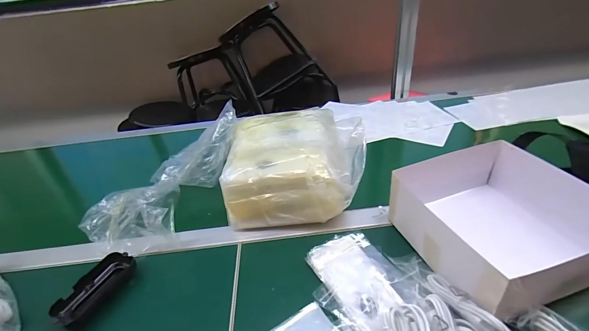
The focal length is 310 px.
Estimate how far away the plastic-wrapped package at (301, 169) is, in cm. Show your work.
Edges: (222, 169), (364, 169)
Real size ~ 25.7 cm
Size in pixels = 364 - 222 = 142 px
Distance = focal length * real size / size in pixels = 310 * 25.7 / 142 = 56.1 cm
